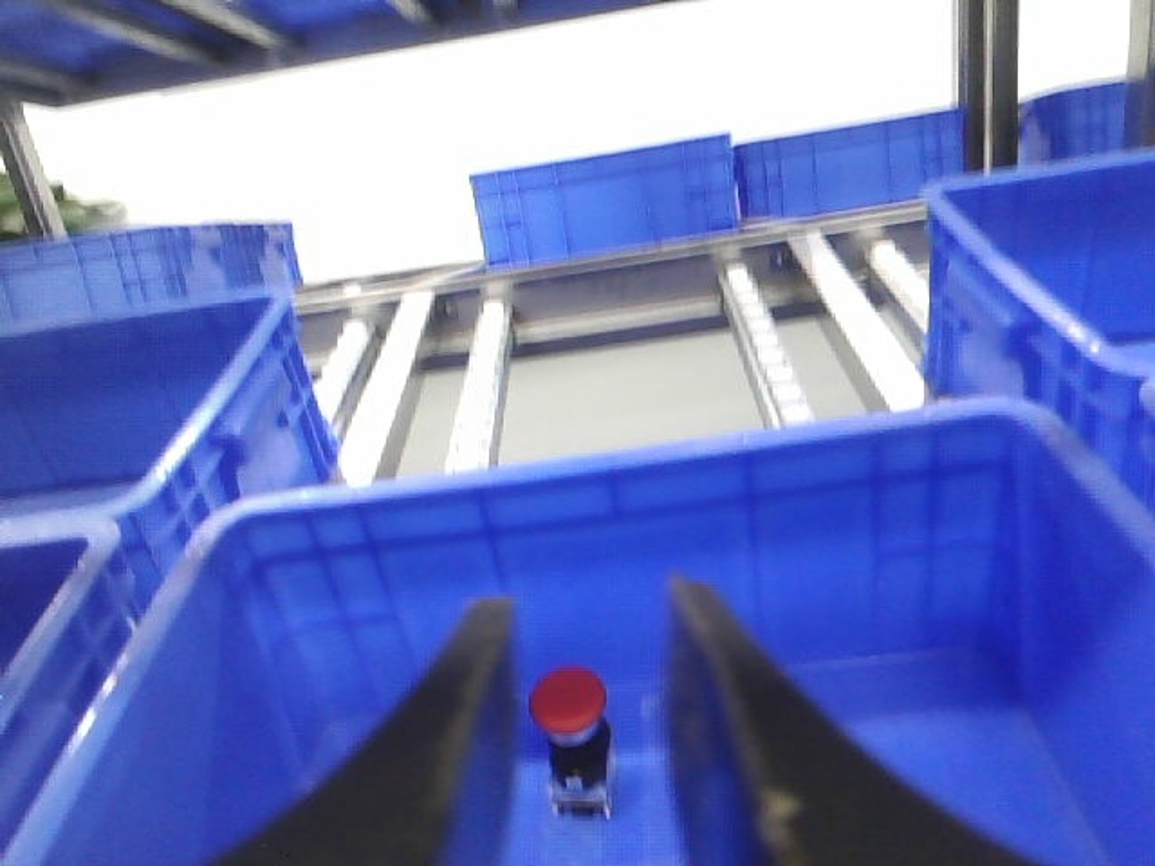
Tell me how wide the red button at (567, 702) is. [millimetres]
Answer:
37 mm
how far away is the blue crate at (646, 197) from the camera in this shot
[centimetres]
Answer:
146.9 cm
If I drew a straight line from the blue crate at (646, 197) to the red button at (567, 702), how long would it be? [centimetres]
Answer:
115.2 cm
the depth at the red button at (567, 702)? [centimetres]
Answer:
43.9 cm
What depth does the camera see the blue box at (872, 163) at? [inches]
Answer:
70.9 in
